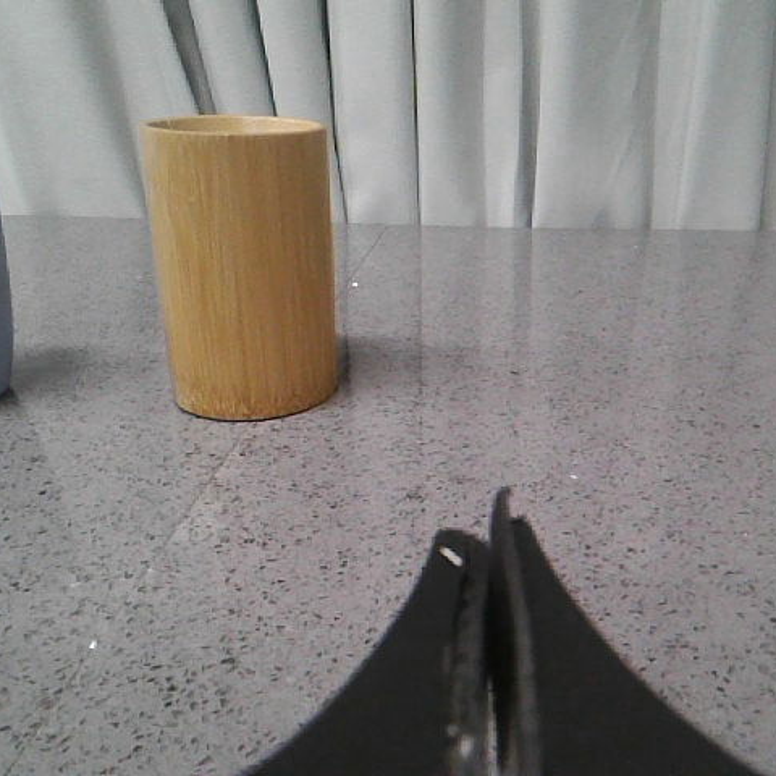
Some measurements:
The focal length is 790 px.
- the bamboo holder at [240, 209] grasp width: 0.08 m
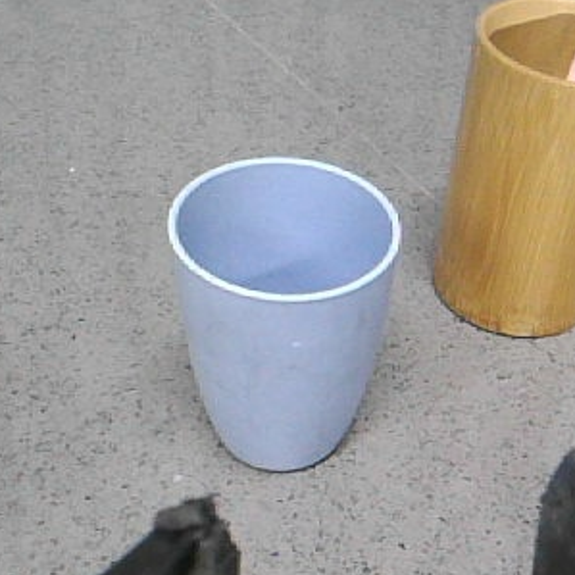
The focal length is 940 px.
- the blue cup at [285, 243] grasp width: 0.07 m
